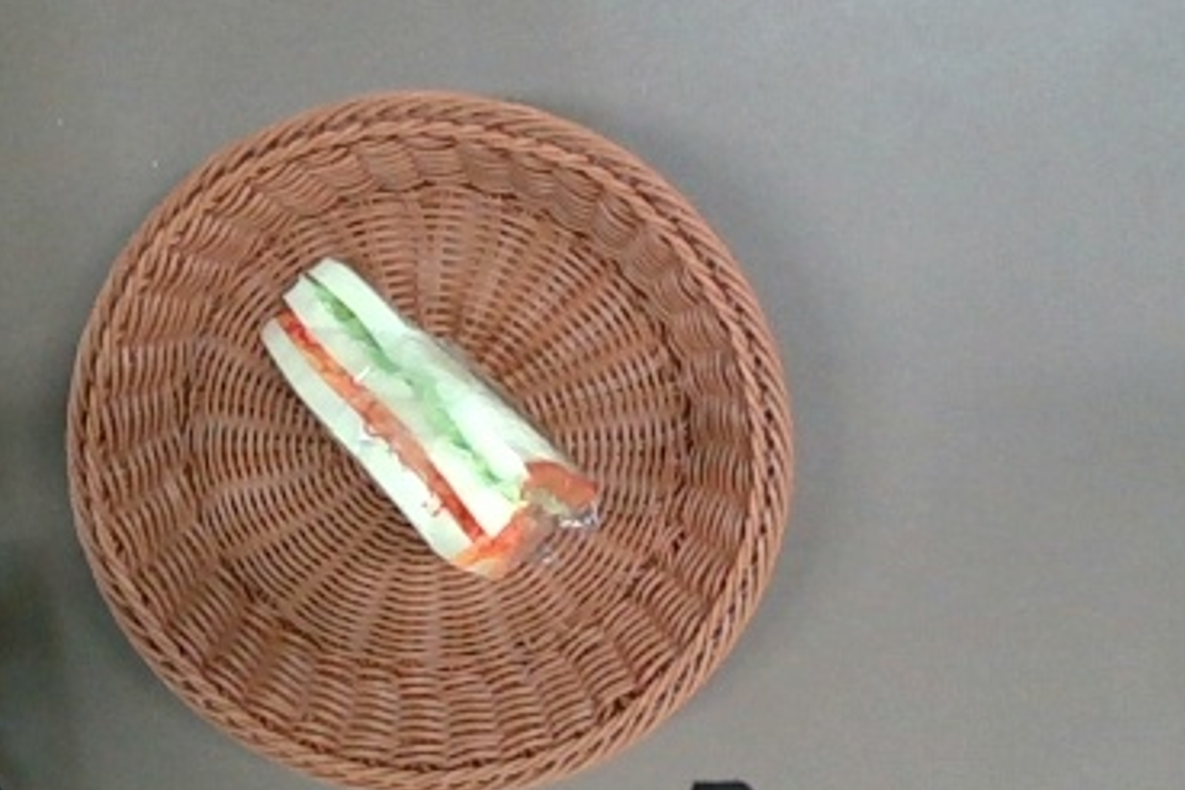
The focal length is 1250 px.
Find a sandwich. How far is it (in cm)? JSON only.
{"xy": [428, 412], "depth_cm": 45.5}
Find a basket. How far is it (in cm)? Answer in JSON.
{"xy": [197, 618], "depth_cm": 53.7}
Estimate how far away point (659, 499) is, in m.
0.548
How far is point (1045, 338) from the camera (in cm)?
54.3
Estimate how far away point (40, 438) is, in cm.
56.1
